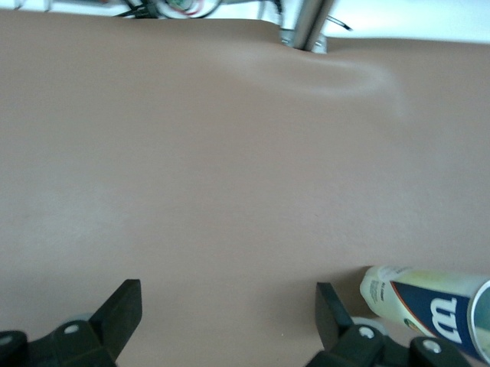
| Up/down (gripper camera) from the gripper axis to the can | Down. |
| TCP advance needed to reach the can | 99 mm. |
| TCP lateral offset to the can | 190 mm to the right. |
